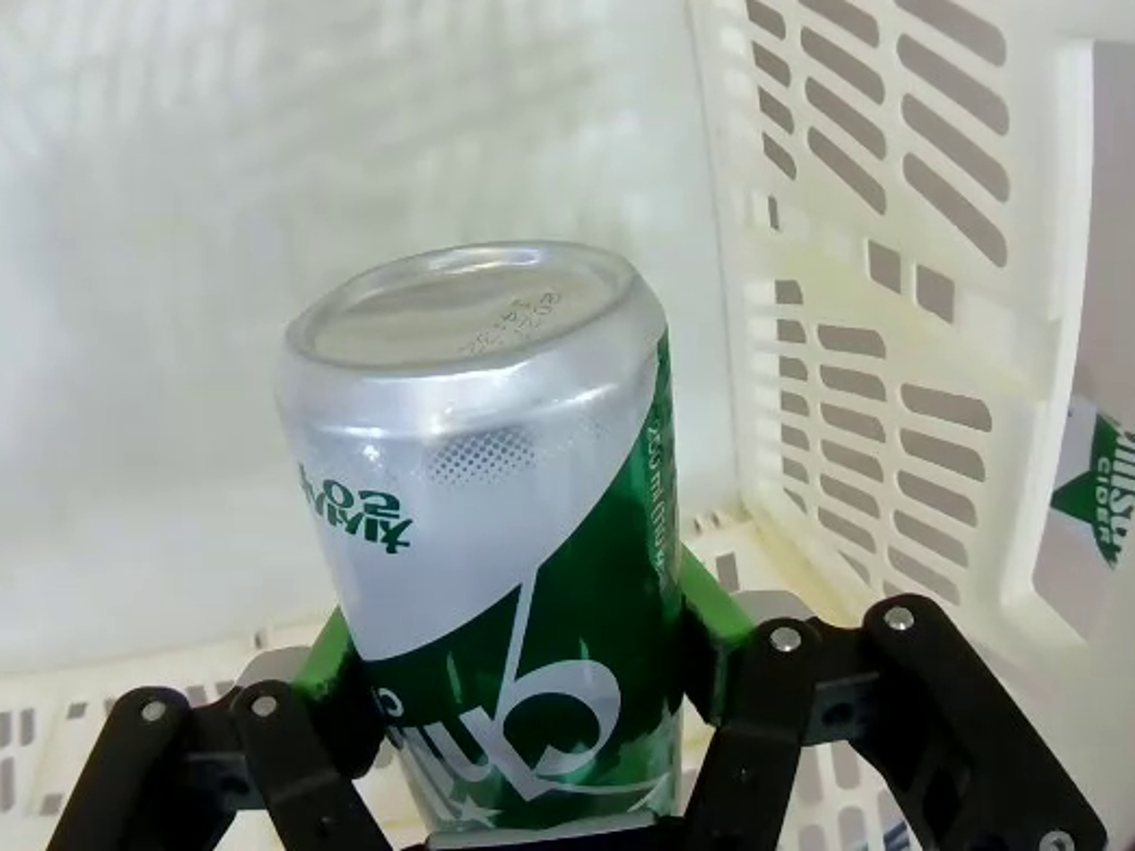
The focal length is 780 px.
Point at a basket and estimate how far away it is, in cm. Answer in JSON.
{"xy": [131, 74], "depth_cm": 18.7}
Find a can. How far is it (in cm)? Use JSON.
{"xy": [478, 411], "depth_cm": 9.0}
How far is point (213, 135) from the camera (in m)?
0.198
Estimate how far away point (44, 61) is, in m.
0.180
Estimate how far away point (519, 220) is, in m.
0.222
